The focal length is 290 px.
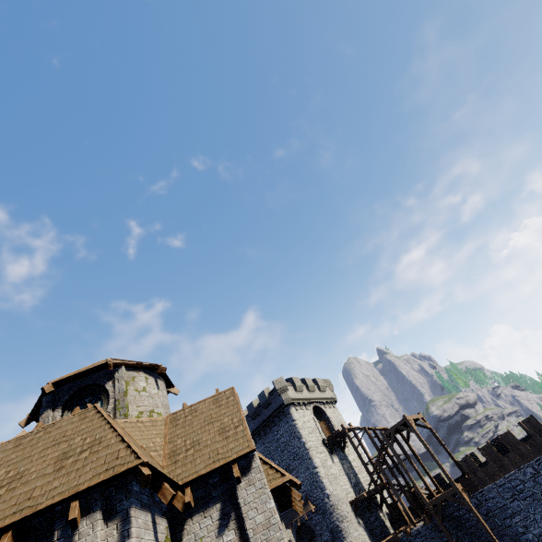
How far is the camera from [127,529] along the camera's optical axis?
21.2ft

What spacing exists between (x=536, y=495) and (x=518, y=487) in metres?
0.98

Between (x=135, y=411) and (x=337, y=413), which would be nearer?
(x=135, y=411)

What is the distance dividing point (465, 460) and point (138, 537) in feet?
95.0

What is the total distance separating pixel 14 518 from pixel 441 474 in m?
35.4

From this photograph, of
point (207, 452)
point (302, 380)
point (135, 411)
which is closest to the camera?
point (207, 452)

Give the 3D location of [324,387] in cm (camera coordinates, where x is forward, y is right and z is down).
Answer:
(4105, 724, 1676)

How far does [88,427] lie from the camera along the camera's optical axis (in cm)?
889

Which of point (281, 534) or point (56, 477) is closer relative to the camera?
point (56, 477)

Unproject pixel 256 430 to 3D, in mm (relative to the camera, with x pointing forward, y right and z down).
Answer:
(36904, -1860, 20451)

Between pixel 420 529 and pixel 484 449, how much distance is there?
347 inches

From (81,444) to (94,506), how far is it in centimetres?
210

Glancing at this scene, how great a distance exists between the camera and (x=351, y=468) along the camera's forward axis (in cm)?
3355

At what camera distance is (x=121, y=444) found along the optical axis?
25.3ft

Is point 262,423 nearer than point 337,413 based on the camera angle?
Yes

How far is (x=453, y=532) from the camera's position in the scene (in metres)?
24.4

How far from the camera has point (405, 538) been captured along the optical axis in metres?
25.9

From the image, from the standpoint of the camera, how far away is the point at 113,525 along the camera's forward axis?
649 centimetres

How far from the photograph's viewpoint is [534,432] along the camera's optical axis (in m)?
23.2

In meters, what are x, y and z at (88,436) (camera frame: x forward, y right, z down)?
(8.45, -5.31, 4.95)

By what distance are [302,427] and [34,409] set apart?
91.2 feet

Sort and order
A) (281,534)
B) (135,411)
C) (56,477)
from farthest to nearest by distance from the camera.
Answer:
(135,411)
(281,534)
(56,477)

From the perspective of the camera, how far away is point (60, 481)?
7.03 m
